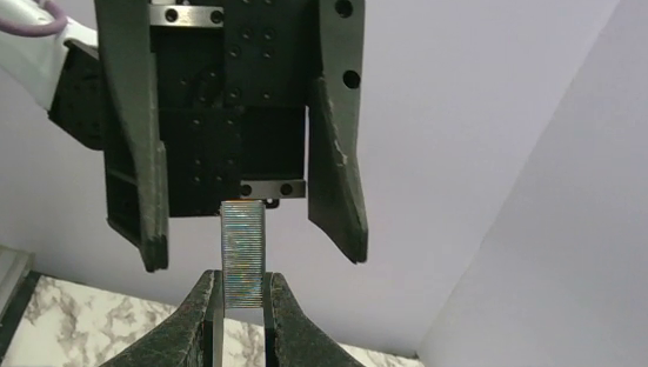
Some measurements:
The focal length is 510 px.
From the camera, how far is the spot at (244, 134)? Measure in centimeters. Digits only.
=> 23.4
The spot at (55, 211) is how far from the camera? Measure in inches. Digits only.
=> 29.6
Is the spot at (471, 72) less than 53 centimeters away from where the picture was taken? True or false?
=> false
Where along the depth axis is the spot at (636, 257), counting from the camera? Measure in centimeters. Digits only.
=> 69.6
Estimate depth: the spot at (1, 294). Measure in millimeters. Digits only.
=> 658
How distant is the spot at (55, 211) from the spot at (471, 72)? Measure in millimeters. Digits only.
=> 681
